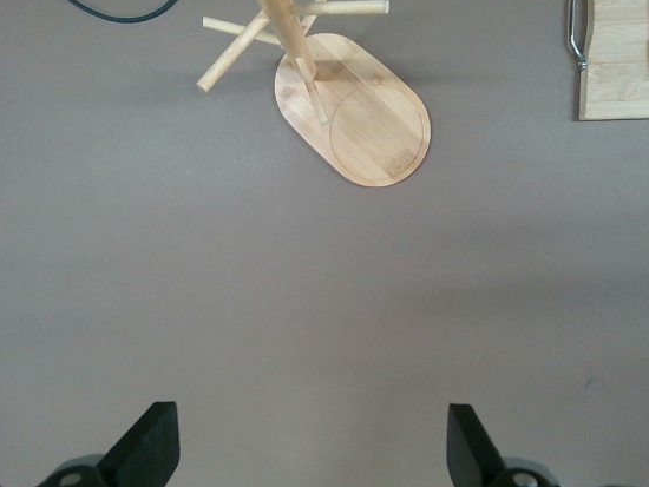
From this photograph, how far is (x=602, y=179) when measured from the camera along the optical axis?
589 millimetres

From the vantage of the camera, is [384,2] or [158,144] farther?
[158,144]

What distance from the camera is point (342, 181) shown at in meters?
0.611

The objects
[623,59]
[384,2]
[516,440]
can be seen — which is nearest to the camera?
[384,2]

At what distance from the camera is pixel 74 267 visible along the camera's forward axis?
0.650 metres

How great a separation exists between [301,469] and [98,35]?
0.662 m

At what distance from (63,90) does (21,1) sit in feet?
0.379

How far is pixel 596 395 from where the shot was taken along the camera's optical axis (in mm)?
629

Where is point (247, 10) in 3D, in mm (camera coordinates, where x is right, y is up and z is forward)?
(-98, 296, 589)

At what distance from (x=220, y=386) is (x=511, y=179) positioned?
1.633 ft

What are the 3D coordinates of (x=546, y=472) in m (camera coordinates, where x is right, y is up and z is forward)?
(0.329, -0.339, 0.649)

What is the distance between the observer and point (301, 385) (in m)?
0.654

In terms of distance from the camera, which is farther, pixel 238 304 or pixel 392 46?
pixel 238 304

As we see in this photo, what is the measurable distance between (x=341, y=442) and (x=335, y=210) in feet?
1.118

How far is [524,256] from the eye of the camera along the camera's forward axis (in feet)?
1.999

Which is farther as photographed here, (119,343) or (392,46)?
(119,343)

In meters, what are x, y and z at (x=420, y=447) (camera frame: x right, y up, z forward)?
(0.141, -0.300, 0.656)

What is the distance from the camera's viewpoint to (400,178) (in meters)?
0.596

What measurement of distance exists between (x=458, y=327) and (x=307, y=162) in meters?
0.307

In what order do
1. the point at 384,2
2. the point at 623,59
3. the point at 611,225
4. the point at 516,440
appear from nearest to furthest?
1. the point at 384,2
2. the point at 623,59
3. the point at 611,225
4. the point at 516,440

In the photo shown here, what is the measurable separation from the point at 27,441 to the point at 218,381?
31.3 cm

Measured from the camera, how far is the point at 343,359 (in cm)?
64.4

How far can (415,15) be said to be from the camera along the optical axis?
0.577 meters
